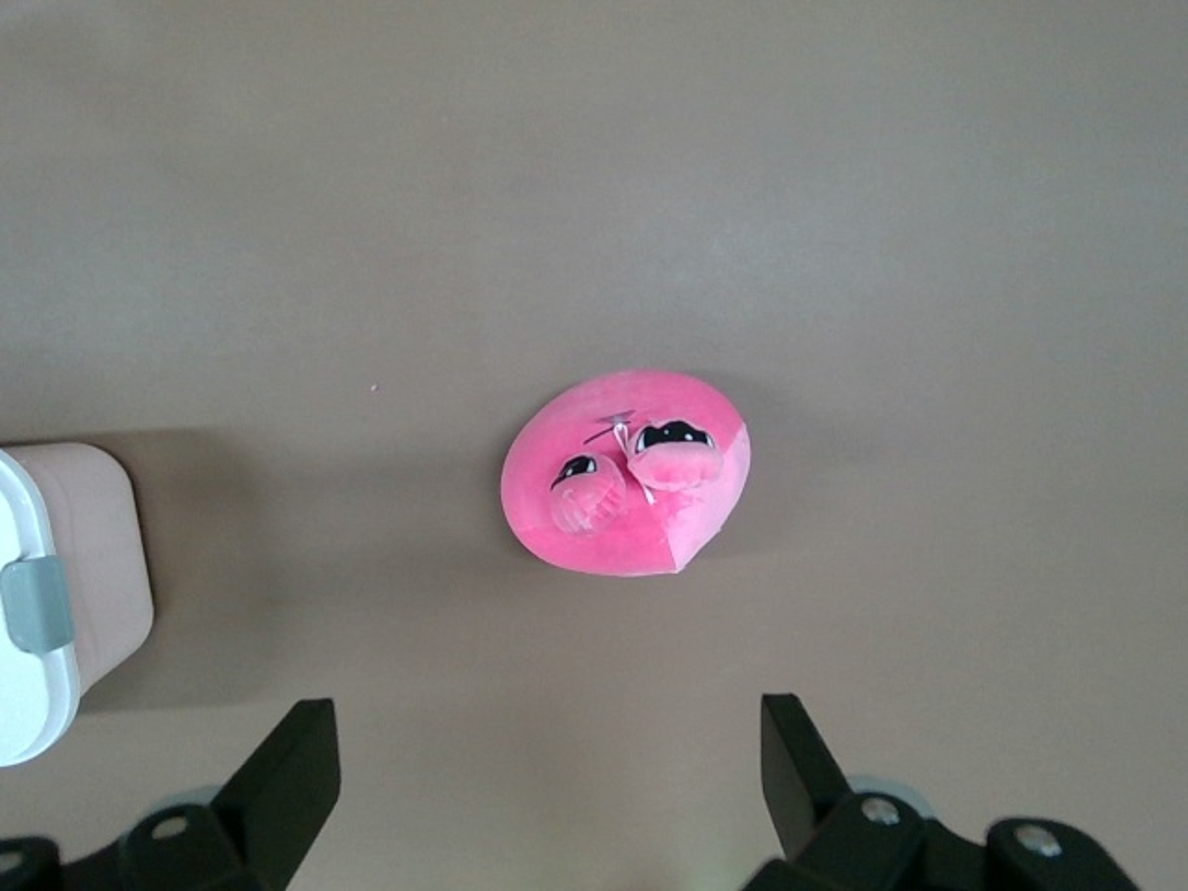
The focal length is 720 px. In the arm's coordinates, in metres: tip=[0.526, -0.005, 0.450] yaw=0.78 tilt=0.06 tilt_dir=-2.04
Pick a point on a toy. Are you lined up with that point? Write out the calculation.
Toy: pixel (624, 474)
Where the gripper would land: (599, 491)
Gap right in the image: about 0.014 m
Gap up in the image: about 0.004 m
Image right, in the arm's axes = (cos(yaw), sin(yaw)) = (cos(0.78), sin(0.78)) = (0.711, 0.703)
Image up, in the arm's axes = (-sin(yaw), cos(yaw)) = (-0.703, 0.711)
Move = gap right * image right + gap up * image up = 0.014 * (0.711, 0.703) + 0.004 * (-0.703, 0.711) = (0.007, 0.013) m
Goal = tip + move = (0.526, -0.005) + (0.007, 0.013) = (0.533, 0.008) m
Distance to move = sqrt(0.007^2 + 0.013^2) = 0.015 m
Lined up (within 0.02 m)? 0.015 < 0.02, so yes
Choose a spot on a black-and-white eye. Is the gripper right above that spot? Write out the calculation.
Black-and-white eye: pixel (678, 431)
Where the gripper would land: (599, 491)
Gap right in the image: about 0.048 m
Gap up in the image: about 0.031 m
Image right, in the arm's axes = (cos(yaw), sin(yaw)) = (cos(0.78), sin(0.78)) = (0.711, 0.703)
Image up, in the arm's axes = (-sin(yaw), cos(yaw)) = (-0.703, 0.711)
Move = gap right * image right + gap up * image up = 0.048 * (0.711, 0.703) + 0.031 * (-0.703, 0.711) = (0.012, 0.056) m
Goal = tip + move = (0.526, -0.005) + (0.012, 0.056) = (0.538, 0.051) m
Distance to move = sqrt(0.012^2 + 0.056^2) = 0.057 m
Lined up (within 0.02 m)? 0.057 >= 0.02, so no
